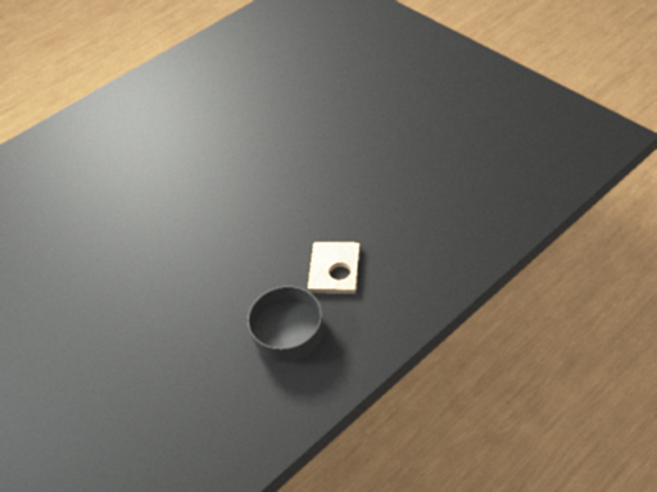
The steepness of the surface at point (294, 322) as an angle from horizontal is 0 degrees.
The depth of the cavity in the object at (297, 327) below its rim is 1.2 in.
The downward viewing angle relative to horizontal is 51 degrees.
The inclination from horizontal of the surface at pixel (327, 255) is 0 degrees.
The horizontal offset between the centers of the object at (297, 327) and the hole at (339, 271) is 4.3 in.
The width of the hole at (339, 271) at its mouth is 1.3 in.
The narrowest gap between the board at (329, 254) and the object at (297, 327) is 0.7 in.
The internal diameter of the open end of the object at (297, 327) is 3.6 in.
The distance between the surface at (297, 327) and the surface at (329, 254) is 4.8 in.
